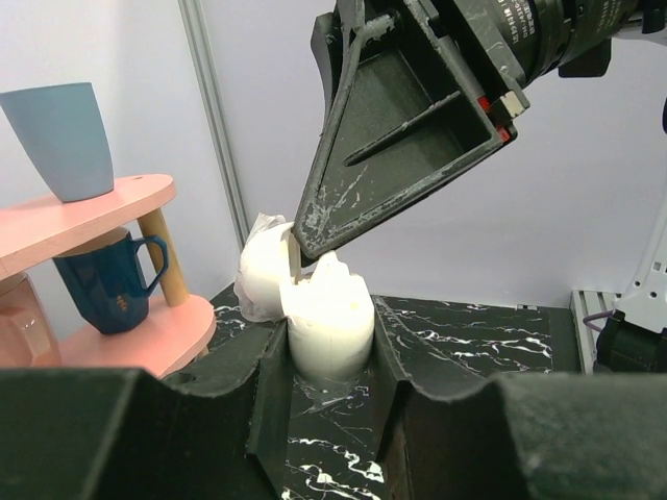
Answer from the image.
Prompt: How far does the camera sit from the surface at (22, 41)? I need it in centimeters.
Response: Roughly 56.1 cm.

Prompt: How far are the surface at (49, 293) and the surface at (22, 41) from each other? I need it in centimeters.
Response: Roughly 35.8 cm.

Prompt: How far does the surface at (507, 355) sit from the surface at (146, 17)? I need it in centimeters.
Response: Roughly 86.4 cm.

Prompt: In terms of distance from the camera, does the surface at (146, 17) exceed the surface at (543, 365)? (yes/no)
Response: Yes.

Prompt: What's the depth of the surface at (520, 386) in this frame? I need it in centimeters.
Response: Roughly 4.0 cm.

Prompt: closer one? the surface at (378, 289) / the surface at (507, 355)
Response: The surface at (507, 355).

